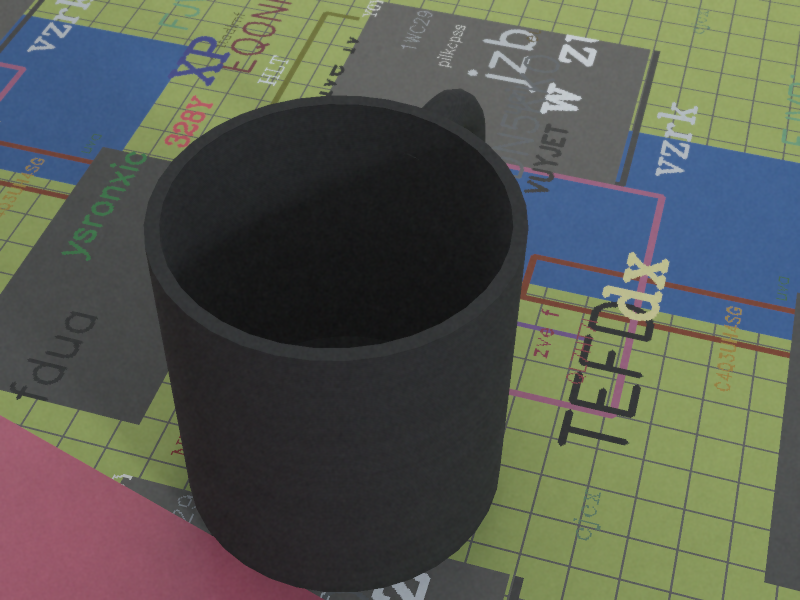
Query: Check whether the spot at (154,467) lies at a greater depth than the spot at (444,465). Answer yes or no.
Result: yes
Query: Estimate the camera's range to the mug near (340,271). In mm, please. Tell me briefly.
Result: Its depth is about 316 mm.
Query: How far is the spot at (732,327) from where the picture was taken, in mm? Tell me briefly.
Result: I'd estimate 344 mm.
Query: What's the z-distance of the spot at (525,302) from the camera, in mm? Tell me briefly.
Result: Approximately 349 mm.
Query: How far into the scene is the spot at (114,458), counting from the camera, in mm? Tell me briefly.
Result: Somewhere near 312 mm.
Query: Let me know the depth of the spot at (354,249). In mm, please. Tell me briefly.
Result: Maybe 311 mm.
